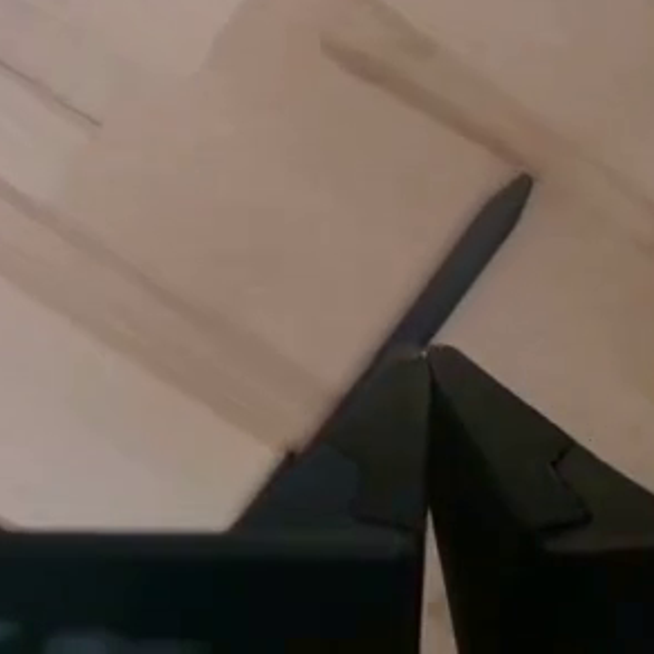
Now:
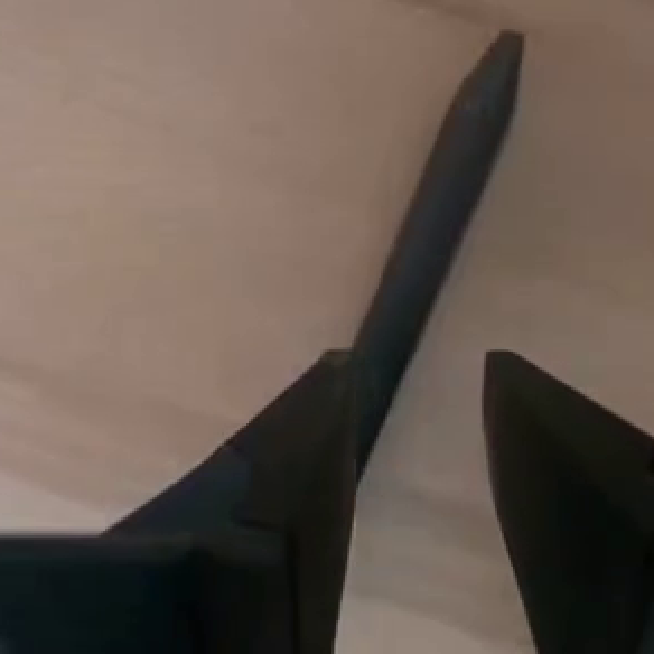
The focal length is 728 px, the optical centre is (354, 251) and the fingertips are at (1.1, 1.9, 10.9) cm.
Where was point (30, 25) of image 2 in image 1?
[250, 98]
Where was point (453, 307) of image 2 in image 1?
[451, 331]
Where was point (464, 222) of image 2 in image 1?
[471, 283]
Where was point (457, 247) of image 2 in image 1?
[462, 298]
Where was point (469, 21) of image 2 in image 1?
[505, 162]
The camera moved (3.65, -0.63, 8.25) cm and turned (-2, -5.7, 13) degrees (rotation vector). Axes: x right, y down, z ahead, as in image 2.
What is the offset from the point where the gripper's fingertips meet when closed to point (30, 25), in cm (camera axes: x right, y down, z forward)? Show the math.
Same point in image 1: (250, 98)
Lens distortion: small
Corrected for the turn = (250, 98) rotated by (2, 5.7, -13) degrees = (288, 93)
Parallax in x = 288 − 30 = 258 px
Pixels from centre = 288 − 354 = -66 px
Depth = (focal length × move right − pixels from centre × move ahead) ÷ parallax = (728 × 3.65 − (-66) × 8.25) ÷ 258 = (2657.2 − (-544.5)) ÷ 258 = 3201.7 ÷ 258 = 12.4 cm
Right of the camera = (x − centre x) × depth ÷ focal length = (30 − 354) × 12.4 ÷ 728 = -5.5 cm
Down from the camera = (y − centre y) × depth ÷ focal length = (25 − 251) × 12.4 ÷ 728 = -3.8 cm
From the fingertips = (right, down, depth) − fingertips = (-5.5, -3.8, 12.4) − (1.1, 1.9, 10.9) = (-6.6, -5.7, 1.5) cm
Would closing now pinch that exact spot? no
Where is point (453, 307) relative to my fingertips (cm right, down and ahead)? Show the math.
Same point in image 1: (451, 331)
Lens distortion: small
Corrected for the turn = (451, 331) rotated by (2, 5.7, -13) degrees = (538, 274)
Parallax in x = 538 − 453 = 85 px
Pixels from centre = 538 − 354 = 184 px
Depth = (focal length × move right − pixels from centre × move ahead) ÷ parallax = (728 × 3.65 − 184 × 8.25) ÷ 85 = (2657.2 − 1518) ÷ 85 = 1139.2 ÷ 85 = 13.4 cm
Right of the camera = (x − centre x) × depth ÷ focal length = (453 − 354) × 13.4 ÷ 728 = 1.8 cm
Down from the camera = (y − centre y) × depth ÷ focal length = (307 − 251) × 13.4 ÷ 728 = 1.0 cm
From the fingertips = (right, down, depth) − fingertips = (1.8, 1.0, 13.4) − (1.1, 1.9, 10.9) = (0.7, -0.9, 2.5) cm
Would closing now pinch that exact spot? no
